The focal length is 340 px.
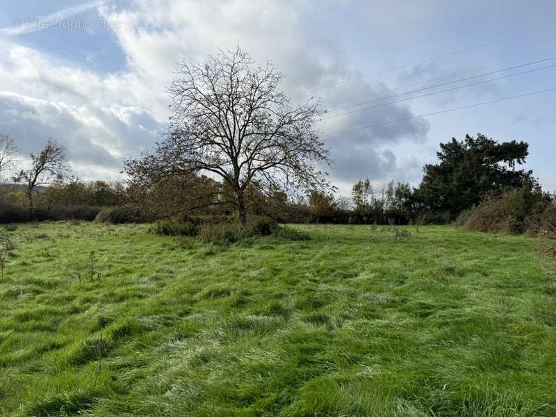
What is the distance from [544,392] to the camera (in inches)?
99.0

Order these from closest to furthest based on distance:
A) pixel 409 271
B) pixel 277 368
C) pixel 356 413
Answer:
1. pixel 356 413
2. pixel 277 368
3. pixel 409 271

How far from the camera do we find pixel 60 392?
3105mm

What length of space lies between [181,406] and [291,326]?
195 centimetres

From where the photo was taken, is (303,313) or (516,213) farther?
(516,213)

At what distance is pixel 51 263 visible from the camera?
9.53m

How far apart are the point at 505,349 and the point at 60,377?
437cm

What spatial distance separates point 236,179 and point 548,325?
1393 cm

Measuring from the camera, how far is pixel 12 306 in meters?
5.93

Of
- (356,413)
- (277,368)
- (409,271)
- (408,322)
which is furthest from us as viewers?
(409,271)

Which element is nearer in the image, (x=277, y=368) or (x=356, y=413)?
(x=356, y=413)

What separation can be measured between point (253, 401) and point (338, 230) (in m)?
17.9

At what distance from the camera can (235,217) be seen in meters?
16.4

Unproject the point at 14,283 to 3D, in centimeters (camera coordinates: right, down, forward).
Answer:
(-563, 161, 736)

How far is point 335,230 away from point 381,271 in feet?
41.9

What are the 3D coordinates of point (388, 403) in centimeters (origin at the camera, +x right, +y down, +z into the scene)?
(81, 142, 251)

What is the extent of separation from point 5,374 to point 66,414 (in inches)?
51.0

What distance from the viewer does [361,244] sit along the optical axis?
488 inches

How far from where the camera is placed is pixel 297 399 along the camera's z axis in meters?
2.75

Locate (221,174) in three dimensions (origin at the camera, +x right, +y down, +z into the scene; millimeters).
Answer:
(-2741, -1631, 16672)

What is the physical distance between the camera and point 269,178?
644 inches

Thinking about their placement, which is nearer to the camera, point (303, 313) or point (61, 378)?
point (61, 378)

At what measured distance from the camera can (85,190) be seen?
44.9 metres
